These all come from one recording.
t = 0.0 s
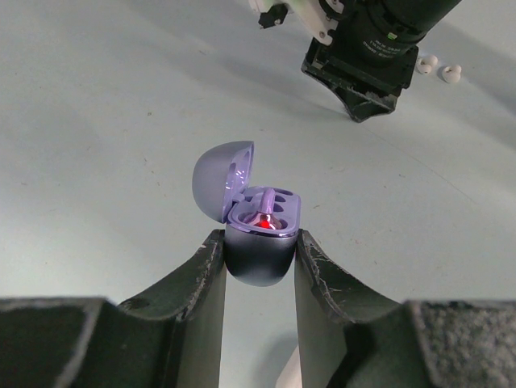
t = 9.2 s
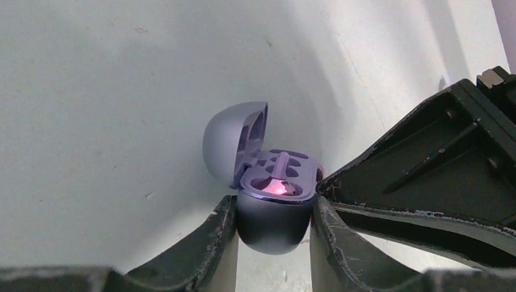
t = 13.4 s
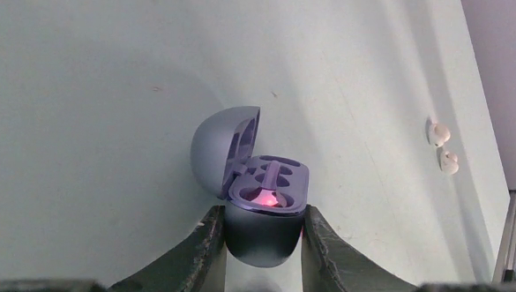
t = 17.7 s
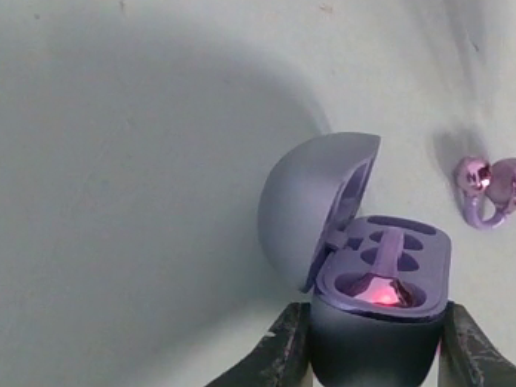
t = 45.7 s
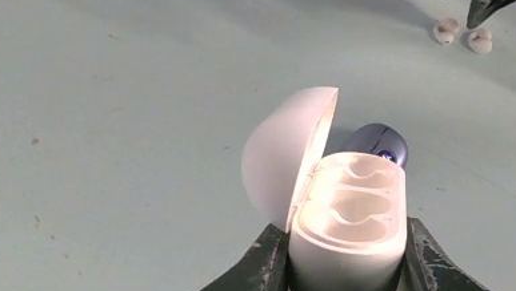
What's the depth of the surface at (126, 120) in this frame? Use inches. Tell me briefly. Roughly 17.1 in.
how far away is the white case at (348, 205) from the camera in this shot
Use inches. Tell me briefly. The depth is 4.7 in.
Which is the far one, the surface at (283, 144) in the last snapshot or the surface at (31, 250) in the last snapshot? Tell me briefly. Farther: the surface at (31, 250) in the last snapshot
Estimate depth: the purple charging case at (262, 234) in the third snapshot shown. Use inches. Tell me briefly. Somewhere near 4.9 in.
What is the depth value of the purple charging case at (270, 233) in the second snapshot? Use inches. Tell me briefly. Close to 5.0 in.
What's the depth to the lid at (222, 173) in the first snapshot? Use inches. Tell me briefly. The camera is 5.0 in from the lid at (222, 173) in the first snapshot.
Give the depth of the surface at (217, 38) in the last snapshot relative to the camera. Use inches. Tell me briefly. The surface at (217, 38) in the last snapshot sits about 19.1 in away.
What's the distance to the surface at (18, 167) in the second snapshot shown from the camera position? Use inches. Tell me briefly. Looks like 4.5 in.
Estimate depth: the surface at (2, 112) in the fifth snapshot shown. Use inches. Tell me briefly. I'd say 16.8 in.
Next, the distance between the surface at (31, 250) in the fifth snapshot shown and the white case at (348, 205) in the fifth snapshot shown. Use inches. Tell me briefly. approx 12.1 in
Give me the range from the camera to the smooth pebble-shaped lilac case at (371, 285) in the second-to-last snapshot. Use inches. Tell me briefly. I'd estimate 4.8 in.
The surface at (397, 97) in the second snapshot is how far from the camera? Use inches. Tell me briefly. Depth: 11.3 in.
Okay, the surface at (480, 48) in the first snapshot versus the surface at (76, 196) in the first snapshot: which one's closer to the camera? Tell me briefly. Should be the surface at (76, 196) in the first snapshot.
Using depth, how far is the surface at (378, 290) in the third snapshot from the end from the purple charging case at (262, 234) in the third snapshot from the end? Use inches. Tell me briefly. It comes to 2.4 in.
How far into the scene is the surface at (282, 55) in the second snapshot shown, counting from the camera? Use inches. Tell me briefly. I'd say 8.0 in.
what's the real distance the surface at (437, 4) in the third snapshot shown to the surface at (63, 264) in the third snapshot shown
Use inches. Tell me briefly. Roughly 19.9 in.
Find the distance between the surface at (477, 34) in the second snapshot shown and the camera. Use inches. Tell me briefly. That's 18.2 in.
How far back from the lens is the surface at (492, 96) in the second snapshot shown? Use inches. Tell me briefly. 5.8 in from the camera.
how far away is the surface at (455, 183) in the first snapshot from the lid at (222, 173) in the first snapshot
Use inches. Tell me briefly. Straight line: 14.3 in.
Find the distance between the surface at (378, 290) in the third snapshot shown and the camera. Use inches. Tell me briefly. It's about 2.7 in away.
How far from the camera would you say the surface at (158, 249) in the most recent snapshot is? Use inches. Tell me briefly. The surface at (158, 249) in the most recent snapshot sits about 15.3 in away.
